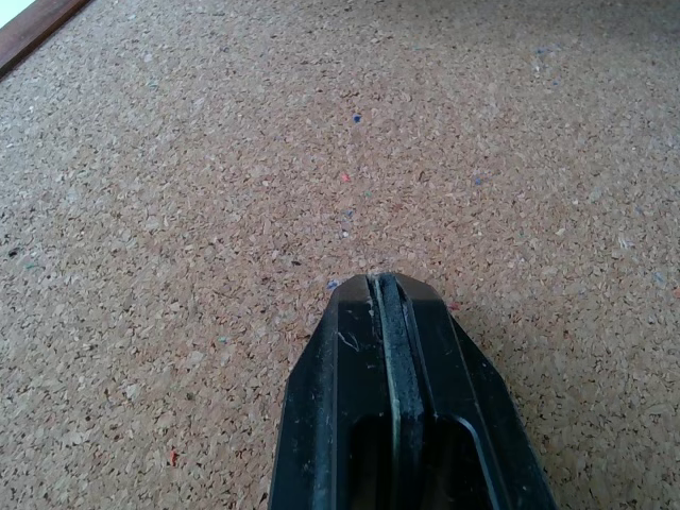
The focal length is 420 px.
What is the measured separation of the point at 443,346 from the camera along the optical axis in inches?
2.63

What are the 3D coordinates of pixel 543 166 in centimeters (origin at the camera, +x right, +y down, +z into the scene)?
(6.3, -2.8, 12.9)

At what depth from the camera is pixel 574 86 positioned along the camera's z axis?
0.146 metres

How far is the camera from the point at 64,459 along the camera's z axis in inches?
3.52

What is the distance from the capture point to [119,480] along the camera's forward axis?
87mm

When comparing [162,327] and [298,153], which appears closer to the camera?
[162,327]

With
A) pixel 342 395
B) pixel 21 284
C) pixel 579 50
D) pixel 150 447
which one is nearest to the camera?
pixel 342 395

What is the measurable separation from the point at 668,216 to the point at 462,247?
0.062 m

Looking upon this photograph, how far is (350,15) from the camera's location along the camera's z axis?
0.551 feet

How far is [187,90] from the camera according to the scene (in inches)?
5.81

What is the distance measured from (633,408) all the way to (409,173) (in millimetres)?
82

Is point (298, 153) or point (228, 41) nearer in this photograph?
point (298, 153)

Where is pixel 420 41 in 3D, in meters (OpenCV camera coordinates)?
(0.031, -0.082, 0.159)

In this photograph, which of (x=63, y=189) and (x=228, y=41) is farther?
(x=228, y=41)

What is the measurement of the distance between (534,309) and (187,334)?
0.087m

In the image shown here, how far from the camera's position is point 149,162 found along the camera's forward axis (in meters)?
0.131

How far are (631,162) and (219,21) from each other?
159 mm

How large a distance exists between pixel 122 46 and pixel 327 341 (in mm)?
154

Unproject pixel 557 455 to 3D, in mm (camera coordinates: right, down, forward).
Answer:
(47, 43, 89)

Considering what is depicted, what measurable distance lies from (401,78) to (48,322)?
13.3 centimetres

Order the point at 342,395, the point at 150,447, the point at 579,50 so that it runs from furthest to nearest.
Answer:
the point at 579,50
the point at 150,447
the point at 342,395

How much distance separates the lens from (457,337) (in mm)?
71

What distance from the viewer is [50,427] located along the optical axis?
0.304 feet
